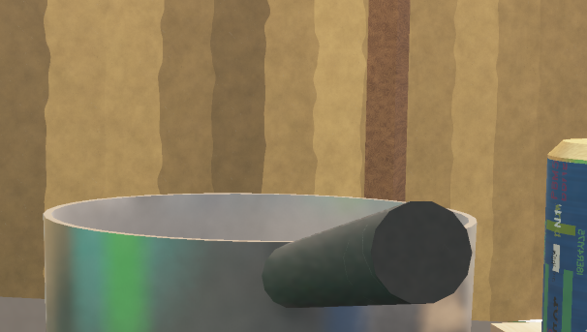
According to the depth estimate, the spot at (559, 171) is 36.3 cm from the camera.
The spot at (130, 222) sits 58.2 cm from the camera.
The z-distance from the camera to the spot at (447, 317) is 48.1 cm.
